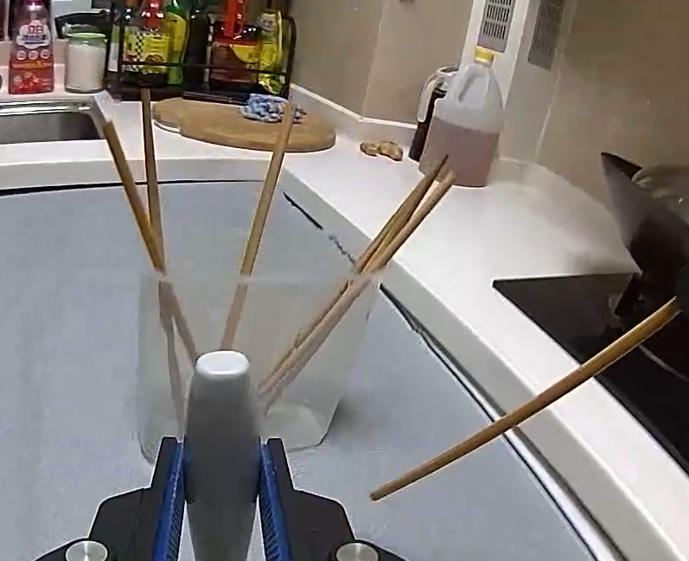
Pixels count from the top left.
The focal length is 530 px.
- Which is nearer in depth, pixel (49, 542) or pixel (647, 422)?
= pixel (49, 542)
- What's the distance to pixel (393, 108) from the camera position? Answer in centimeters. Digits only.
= 100.9
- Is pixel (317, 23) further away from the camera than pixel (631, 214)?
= yes
